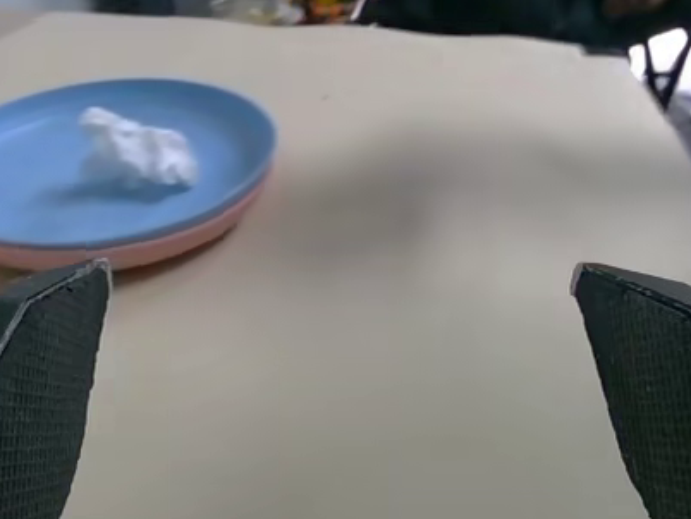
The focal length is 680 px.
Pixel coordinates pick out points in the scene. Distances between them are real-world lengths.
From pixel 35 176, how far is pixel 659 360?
36.9cm

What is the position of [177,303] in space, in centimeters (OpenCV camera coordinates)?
(-7.5, 2.0, 30.1)

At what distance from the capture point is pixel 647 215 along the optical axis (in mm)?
388

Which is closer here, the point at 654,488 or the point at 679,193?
the point at 654,488

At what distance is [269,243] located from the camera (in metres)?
0.344

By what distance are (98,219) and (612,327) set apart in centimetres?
29.9

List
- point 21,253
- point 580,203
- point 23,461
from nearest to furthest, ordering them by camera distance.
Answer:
point 23,461
point 21,253
point 580,203

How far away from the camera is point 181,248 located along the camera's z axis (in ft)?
1.044

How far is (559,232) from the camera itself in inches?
14.35

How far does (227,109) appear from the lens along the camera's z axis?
419mm

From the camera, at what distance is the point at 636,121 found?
1.667 ft

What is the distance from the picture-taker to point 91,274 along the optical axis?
93 mm

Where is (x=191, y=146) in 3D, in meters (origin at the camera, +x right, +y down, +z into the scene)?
(-0.095, -0.070, 0.410)

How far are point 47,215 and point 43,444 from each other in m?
0.298

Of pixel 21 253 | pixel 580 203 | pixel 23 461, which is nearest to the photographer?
pixel 23 461

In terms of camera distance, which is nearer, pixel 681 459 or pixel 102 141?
pixel 681 459

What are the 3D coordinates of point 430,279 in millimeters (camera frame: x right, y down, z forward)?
(40, 9, 324)

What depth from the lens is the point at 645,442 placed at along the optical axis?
0.087 metres

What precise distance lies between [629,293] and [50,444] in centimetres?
7.5

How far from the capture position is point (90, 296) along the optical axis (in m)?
0.092

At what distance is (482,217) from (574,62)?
33.0 centimetres

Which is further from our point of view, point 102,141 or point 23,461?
point 102,141
